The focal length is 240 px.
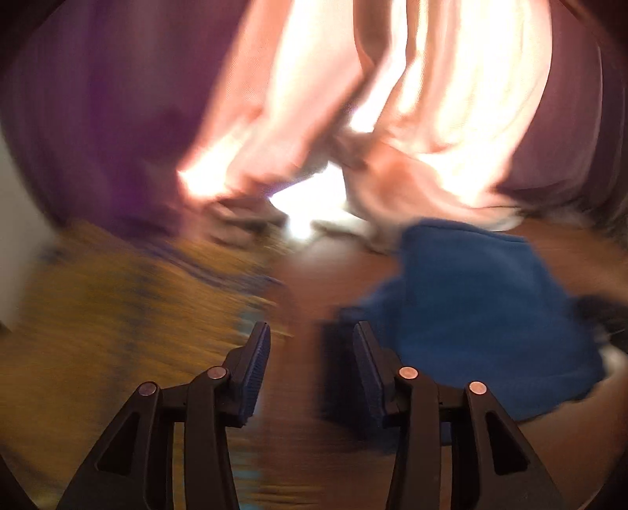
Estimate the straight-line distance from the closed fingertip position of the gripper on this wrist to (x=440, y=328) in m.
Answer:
0.07

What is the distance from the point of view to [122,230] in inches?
10.86

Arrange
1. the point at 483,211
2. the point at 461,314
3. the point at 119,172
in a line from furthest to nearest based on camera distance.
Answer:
the point at 483,211, the point at 119,172, the point at 461,314

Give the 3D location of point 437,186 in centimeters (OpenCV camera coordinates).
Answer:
(18.8, -11.7, 30.3)

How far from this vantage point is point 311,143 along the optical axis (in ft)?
0.84

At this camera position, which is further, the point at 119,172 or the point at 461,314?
the point at 119,172

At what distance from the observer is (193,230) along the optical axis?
32.6 cm

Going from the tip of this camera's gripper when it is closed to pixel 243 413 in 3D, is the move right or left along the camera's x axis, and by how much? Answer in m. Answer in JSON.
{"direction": "left", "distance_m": 0.021}

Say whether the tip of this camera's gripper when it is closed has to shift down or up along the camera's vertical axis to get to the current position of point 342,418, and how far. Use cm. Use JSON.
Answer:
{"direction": "down", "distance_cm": 9.6}

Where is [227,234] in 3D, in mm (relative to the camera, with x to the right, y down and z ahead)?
(-116, -46, 327)

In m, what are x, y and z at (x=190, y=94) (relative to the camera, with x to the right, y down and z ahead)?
(-0.137, -0.199, 0.200)

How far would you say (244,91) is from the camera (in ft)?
0.67

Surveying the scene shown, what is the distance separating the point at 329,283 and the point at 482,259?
185 millimetres

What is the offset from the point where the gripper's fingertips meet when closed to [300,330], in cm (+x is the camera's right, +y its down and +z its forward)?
(-0.9, 3.2, 11.5)

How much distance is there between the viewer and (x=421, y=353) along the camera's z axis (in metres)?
0.11

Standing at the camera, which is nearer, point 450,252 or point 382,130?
point 450,252

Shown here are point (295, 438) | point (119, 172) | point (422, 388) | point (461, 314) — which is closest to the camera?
point (422, 388)

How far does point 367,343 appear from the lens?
0.09 metres

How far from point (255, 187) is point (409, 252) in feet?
0.81

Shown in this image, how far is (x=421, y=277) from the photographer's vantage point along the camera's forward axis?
5.05 inches

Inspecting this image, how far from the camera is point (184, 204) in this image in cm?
30.7

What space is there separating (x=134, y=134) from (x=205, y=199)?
0.493ft

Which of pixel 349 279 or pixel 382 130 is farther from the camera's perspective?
pixel 349 279

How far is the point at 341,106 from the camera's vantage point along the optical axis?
0.680 feet

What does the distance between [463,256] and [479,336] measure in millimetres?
49

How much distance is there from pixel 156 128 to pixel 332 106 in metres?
0.21

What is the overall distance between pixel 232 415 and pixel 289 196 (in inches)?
12.28
